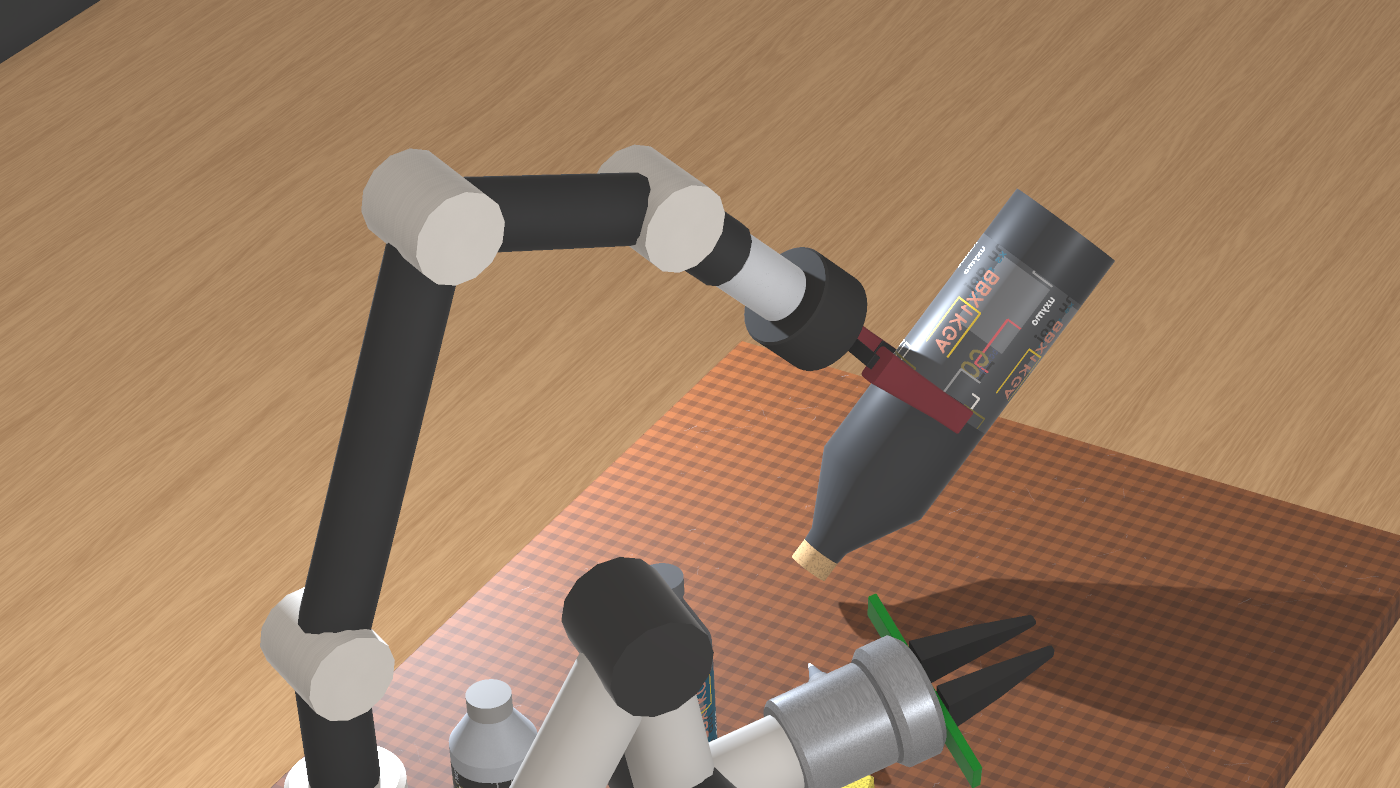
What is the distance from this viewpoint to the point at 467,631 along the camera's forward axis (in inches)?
92.07

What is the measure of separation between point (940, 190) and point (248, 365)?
939 mm

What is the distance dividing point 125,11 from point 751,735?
307.0cm

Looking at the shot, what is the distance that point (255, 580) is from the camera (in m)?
3.567

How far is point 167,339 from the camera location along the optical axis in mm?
3987

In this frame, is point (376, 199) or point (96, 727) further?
point (96, 727)

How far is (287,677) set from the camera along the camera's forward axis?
2.084 m

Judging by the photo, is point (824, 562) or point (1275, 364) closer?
point (824, 562)

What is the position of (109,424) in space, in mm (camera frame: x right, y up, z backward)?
(-706, -36, -3837)

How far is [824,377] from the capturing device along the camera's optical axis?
259.2cm

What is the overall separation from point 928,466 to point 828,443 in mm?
78

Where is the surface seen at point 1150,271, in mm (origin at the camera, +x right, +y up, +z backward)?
(564, 153, -4015)

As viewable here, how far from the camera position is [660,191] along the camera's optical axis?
208.3 cm

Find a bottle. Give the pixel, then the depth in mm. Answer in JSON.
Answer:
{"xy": [962, 360], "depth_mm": 2277}

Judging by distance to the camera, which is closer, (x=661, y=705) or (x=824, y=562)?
(x=661, y=705)

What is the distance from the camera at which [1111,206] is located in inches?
163.37

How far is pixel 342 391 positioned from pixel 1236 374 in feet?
3.514

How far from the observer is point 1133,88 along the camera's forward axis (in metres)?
4.406
